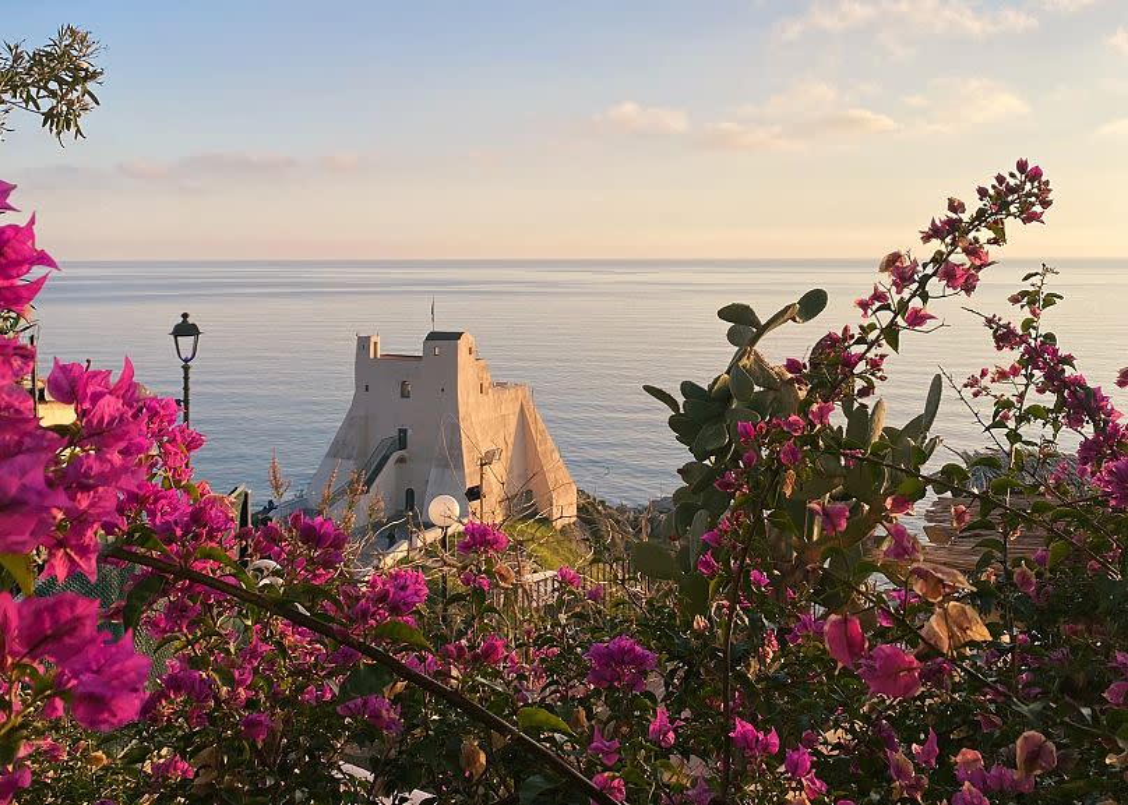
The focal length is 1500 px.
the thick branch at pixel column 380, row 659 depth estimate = 8.0 ft
